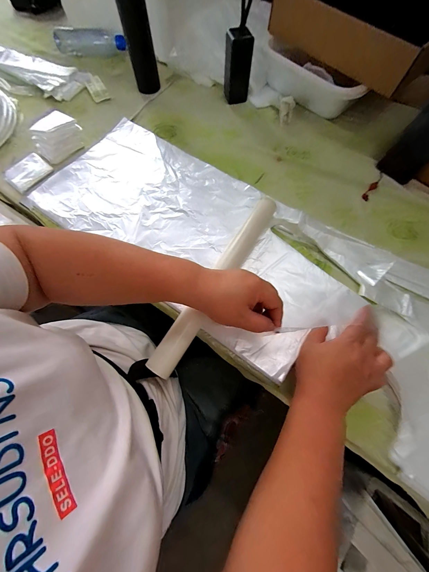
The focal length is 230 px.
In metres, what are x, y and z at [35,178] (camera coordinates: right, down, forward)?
(-0.401, -0.241, 0.513)

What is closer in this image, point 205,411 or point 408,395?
point 408,395

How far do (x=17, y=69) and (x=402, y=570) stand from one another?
1.634 meters

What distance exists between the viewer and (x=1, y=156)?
56.3 cm

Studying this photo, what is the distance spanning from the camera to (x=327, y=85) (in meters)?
0.491

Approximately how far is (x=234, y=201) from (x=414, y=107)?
50.9cm

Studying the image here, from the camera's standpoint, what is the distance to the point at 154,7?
547 mm

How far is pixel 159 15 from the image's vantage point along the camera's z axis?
0.563 metres

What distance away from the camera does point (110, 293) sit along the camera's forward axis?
0.984 ft

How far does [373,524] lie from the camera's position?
57.5 centimetres

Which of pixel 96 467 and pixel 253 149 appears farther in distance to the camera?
pixel 253 149

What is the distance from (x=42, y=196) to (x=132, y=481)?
54.7 centimetres

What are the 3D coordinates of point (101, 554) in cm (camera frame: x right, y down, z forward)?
(-7.8, 18.4, 15.7)

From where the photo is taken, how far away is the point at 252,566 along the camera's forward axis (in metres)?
0.206

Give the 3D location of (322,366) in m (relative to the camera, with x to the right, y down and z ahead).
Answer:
(0.136, 0.102, 0.288)

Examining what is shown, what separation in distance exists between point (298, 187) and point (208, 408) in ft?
1.657

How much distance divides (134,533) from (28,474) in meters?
0.094

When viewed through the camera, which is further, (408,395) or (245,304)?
(408,395)

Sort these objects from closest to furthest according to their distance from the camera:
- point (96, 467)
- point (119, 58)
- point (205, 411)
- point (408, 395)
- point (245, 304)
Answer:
point (96, 467)
point (245, 304)
point (408, 395)
point (205, 411)
point (119, 58)

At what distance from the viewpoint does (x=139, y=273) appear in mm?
274

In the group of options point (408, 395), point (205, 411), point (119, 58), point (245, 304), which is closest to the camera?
point (245, 304)

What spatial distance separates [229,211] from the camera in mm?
470

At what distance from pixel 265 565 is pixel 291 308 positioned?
0.286 m
